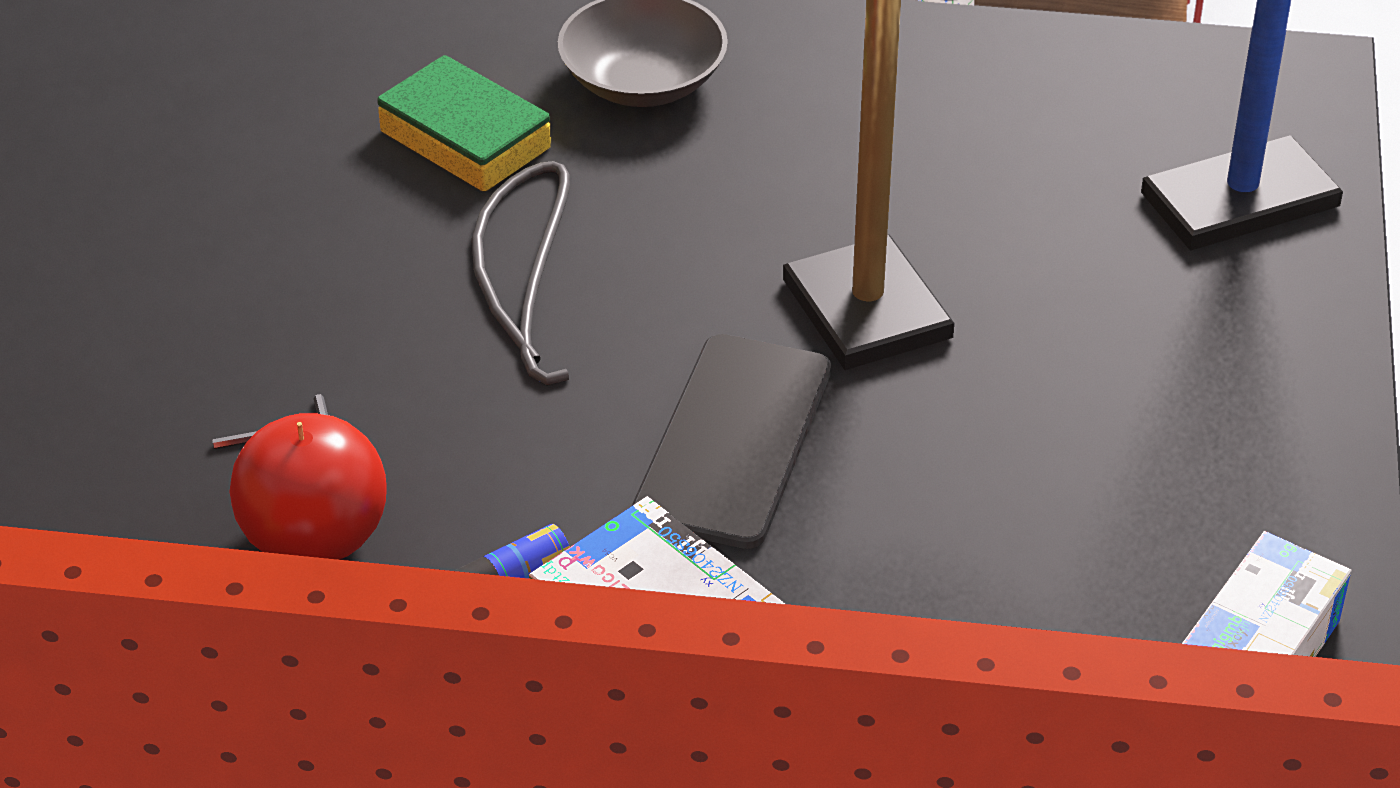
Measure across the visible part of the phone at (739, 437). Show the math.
Actual size ≈ 7.2 cm
Edge pixels: (674, 411), (795, 460)
Size in the image = √((795 − 674)² + (460 − 411)²) = 131 px
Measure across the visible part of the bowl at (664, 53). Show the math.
Actual size ≈ 9.9 cm
Edge pixels: (560, 53), (724, 53)
Size in the image = 724 − 560 = 164 px
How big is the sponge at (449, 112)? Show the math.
Actual size ≈ 9.4 cm
Edge pixels: (399, 83), (529, 160)
Size in the image = √((529 − 399)² + (160 − 83)²) = 151 px
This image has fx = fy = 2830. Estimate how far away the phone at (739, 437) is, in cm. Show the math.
Depth = focal length × actual size / size in the image = 2830 × 7.2 / 131 = 155.5 cm
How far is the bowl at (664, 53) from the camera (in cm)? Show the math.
Depth = focal length × actual size / size in the image = 2830 × 9.9 / 164 = 170.8 cm
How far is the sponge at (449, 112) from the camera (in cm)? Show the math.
Depth = focal length × actual size / size in the image = 2830 × 9.4 / 151 = 176.2 cm
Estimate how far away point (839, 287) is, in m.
1.559
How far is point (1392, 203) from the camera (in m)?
2.975
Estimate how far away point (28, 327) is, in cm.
155.8
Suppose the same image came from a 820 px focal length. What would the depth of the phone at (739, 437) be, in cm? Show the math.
Depth = focal length × actual size / size in the image = 820 × 7.2 / 131 = 45.1 cm
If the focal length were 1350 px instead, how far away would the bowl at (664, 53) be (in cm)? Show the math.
Depth = focal length × actual size / size in the image = 1350 × 9.9 / 164 = 81.5 cm
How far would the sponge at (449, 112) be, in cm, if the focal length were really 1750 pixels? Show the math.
Depth = focal length × actual size / size in the image = 1750 × 9.4 / 151 = 108.9 cm
